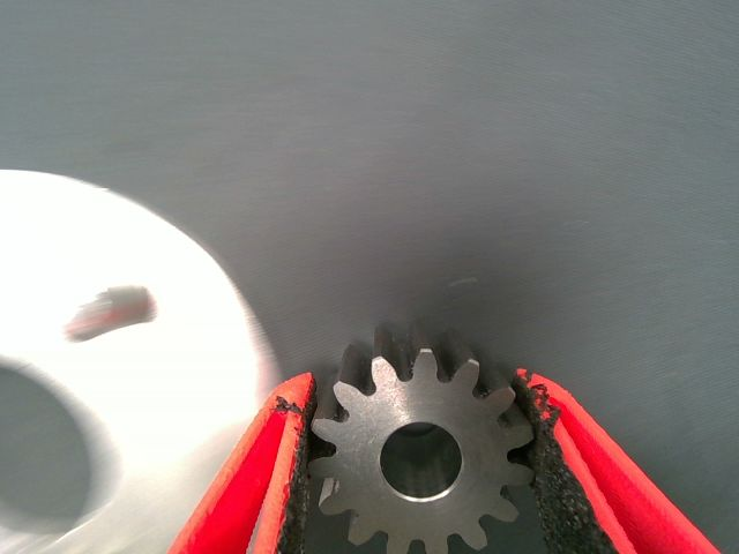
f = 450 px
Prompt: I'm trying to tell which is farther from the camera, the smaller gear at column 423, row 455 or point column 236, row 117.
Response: Farther: point column 236, row 117

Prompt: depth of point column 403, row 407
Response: Somewhere near 7.9 cm.

